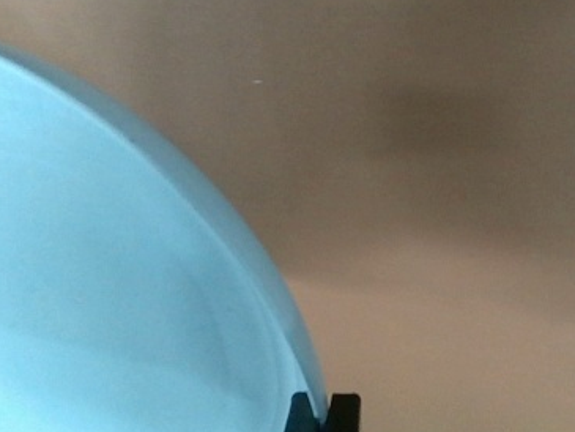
For this image, determine the depth of the spot at pixel (44, 308).
20.7 cm.
The spot at pixel (495, 306) or the spot at pixel (19, 84): which one is nearer the camera?
The spot at pixel (19, 84) sits closer.
Tell me the distance between the camera and the spot at pixel (59, 253).
Looks like 19.1 cm.
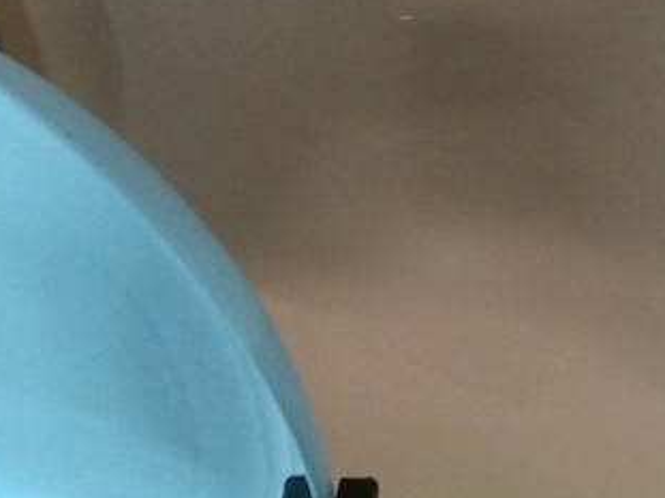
For this image, determine the depth of the spot at pixel (223, 330).
16.1 cm.
The spot at pixel (332, 349) or the spot at pixel (383, 178): which one is nearer the camera?
The spot at pixel (383, 178) sits closer.
Tell me the distance between the camera and the spot at pixel (326, 383).
Looks like 44.6 cm.
